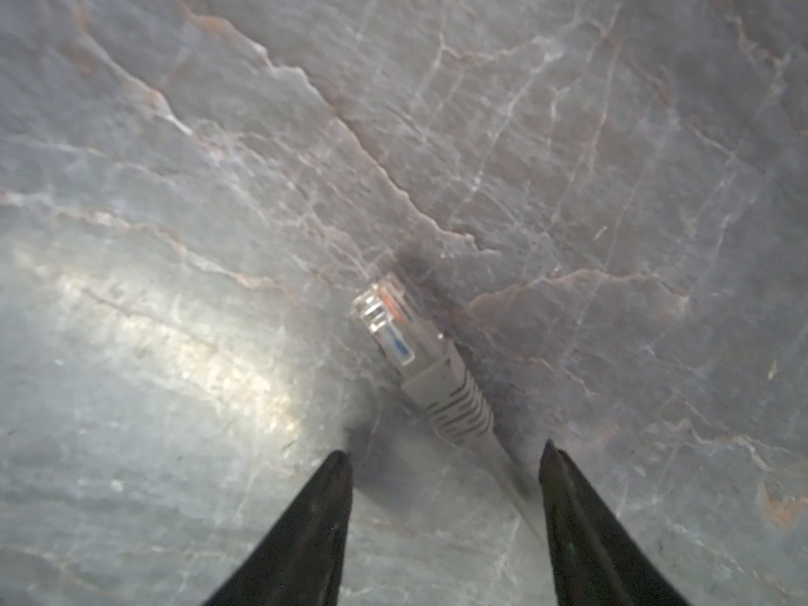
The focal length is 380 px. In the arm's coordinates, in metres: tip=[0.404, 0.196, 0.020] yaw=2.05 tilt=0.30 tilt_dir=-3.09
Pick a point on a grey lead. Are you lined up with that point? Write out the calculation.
Grey lead: pixel (497, 463)
Going straight down, the gripper lands at: (438, 452)
Error right in the image ~ 0.016 m
Error up in the image ~ -0.002 m
Image right, in the arm's axes = (cos(yaw), sin(yaw)) = (cos(2.05), sin(2.05)) = (-0.461, 0.887)
Image up, in the arm's axes = (-sin(yaw), cos(yaw)) = (-0.887, -0.461)
Move = error right * image right + error up * image up = 0.016 * (-0.461, 0.887) + (-0.002) * (-0.887, -0.461) = (-0.006, 0.015) m
Target = tip + move = (0.404, 0.196) + (-0.006, 0.015) = (0.398, 0.211) m
Distance to move = sqrt((-0.006)**2 + 0.015**2) = 0.016 m
Lined up (within 0.02 m)? 0.016 < 0.02, so yes
